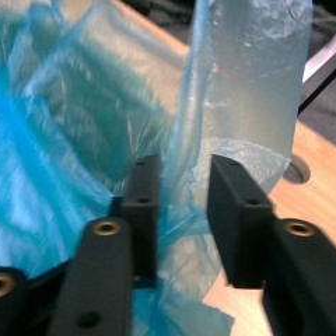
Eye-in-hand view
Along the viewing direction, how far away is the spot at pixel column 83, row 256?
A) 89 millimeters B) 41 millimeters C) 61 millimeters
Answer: C) 61 millimeters
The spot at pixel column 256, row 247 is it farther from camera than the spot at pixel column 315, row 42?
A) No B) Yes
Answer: A) No
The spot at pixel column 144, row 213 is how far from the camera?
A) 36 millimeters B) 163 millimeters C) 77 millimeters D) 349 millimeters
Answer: C) 77 millimeters
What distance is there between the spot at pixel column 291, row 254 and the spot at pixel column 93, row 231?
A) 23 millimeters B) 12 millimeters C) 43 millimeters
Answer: C) 43 millimeters
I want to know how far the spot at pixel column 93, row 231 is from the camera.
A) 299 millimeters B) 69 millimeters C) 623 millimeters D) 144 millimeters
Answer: B) 69 millimeters
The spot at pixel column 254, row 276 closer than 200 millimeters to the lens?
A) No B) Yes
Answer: B) Yes
